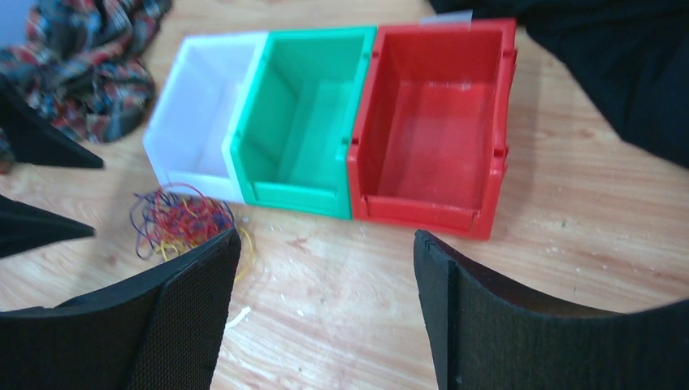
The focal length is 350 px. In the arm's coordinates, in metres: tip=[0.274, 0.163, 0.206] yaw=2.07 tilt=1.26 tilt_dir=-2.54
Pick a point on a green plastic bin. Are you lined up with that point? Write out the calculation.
Green plastic bin: at (290, 141)
Spot straight below the gripper: (401, 288)
Gap right in the picture ≈ -0.118 m
Gap up in the picture ≈ 0.172 m
Picture right, in the arm's axes = (cos(yaw), sin(yaw)) = (cos(2.07), sin(2.07)) = (-0.479, 0.878)
Picture up, in the arm's axes = (-sin(yaw), cos(yaw)) = (-0.878, -0.479)
Move = gap right * picture right + gap up * picture up = -0.118 * (-0.479, 0.878) + 0.172 * (-0.878, -0.479) = (-0.094, -0.186) m
New position = tip + move = (0.274, 0.163) + (-0.094, -0.186) = (0.180, -0.023) m
Length of the move = sqrt((-0.094)^2 + (-0.186)^2) = 0.208 m
Lined up (within 0.02 m)? 0.208 >= 0.02, so no
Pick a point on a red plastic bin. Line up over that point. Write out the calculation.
Red plastic bin: at (426, 156)
Spot straight below the gripper: (401, 288)
Gap right in the picture ≈ 0.035 m
Gap up in the picture ≈ 0.128 m
Picture right, in the arm's axes = (cos(yaw), sin(yaw)) = (cos(2.07), sin(2.07)) = (-0.479, 0.878)
Picture up, in the arm's axes = (-sin(yaw), cos(yaw)) = (-0.878, -0.479)
Move = gap right * picture right + gap up * picture up = 0.035 * (-0.479, 0.878) + 0.128 * (-0.878, -0.479) = (-0.129, -0.031) m
New position = tip + move = (0.274, 0.163) + (-0.129, -0.031) = (0.145, 0.132) m
Length of the move = sqrt((-0.129)^2 + (-0.031)^2) = 0.133 m
Lined up already (within 0.02 m)? 0.133 >= 0.02, so no
